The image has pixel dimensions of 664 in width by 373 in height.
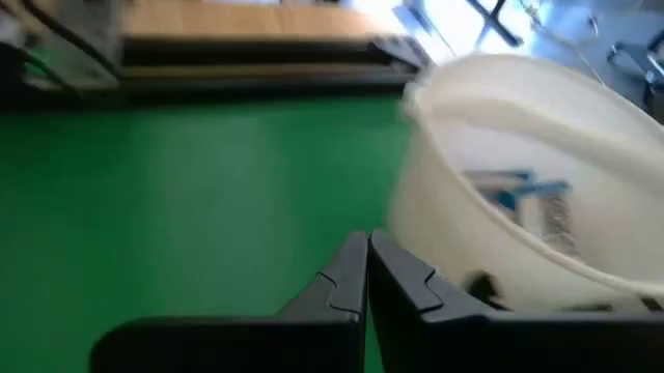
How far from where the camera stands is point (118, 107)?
26.5 centimetres

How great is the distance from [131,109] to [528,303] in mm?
298

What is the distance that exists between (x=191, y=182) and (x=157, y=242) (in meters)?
0.05

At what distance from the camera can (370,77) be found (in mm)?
333

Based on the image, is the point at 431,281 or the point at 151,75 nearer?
the point at 431,281

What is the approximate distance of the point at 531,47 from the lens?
8.440 feet

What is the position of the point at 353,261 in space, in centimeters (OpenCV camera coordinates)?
(0.4, 1.8, 8.0)

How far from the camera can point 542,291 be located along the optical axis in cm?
13.3

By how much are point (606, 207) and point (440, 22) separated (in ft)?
8.93

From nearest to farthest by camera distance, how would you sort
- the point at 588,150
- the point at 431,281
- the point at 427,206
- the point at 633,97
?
1. the point at 431,281
2. the point at 427,206
3. the point at 588,150
4. the point at 633,97

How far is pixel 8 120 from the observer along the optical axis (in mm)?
239

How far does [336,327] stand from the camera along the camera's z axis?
34mm

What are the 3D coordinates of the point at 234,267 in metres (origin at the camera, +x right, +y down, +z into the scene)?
(-0.063, 0.050, 0.207)

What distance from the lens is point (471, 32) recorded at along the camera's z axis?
2542 millimetres

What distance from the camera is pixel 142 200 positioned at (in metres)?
0.22

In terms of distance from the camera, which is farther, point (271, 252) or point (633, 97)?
point (633, 97)

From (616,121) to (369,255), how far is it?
19.6 centimetres
